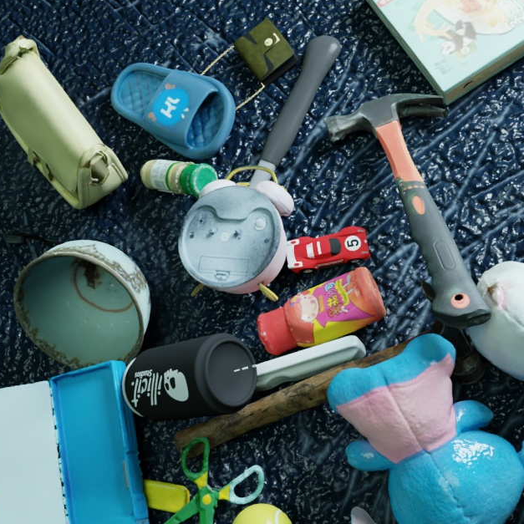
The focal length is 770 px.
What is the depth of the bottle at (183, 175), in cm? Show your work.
Edge pixels: (140, 171), (217, 179)
True span across the view ≈ 9.4 cm
Span in pixels = √((217 − 140)² + (179 − 171)²) = 77 px
Depth = focal length × true span ÷ span in pixels = 770 × 9.4 ÷ 77 = 94.0 cm
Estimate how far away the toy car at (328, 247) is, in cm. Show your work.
Edge pixels: (286, 257), (367, 240)
True span across the view ≈ 9.2 cm
Span in pixels = √((367 − 286)² + (257 − 240)²) = 83 px
Depth = focal length × true span ÷ span in pixels = 770 × 9.2 ÷ 83 = 85.3 cm
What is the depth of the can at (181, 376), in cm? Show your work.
Edge pixels: (122, 393), (255, 367)
True span across the view ≈ 14.2 cm
Span in pixels = √((255 − 122)² + (393 − 367)²) = 136 px
Depth = focal length × true span ÷ span in pixels = 770 × 14.2 ÷ 136 = 80.4 cm
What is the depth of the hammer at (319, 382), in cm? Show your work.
Edge pixels: (174, 434), (482, 358)
True span across the view ≈ 32.5 cm
Span in pixels = √((482 − 174)² + (434 − 358)²) = 317 px
Depth = focal length × true span ÷ span in pixels = 770 × 32.5 ÷ 317 = 78.9 cm
